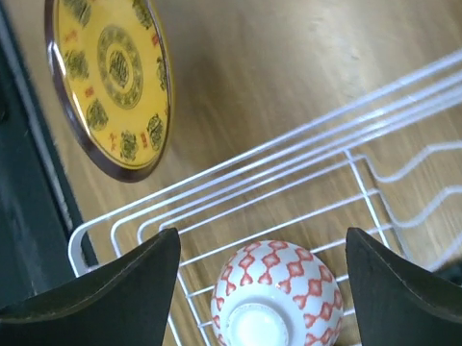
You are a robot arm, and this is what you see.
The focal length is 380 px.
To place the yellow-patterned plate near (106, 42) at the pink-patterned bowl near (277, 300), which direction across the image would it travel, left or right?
right
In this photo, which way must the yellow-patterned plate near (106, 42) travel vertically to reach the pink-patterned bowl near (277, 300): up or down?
down
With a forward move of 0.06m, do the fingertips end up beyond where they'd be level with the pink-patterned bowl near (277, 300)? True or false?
true
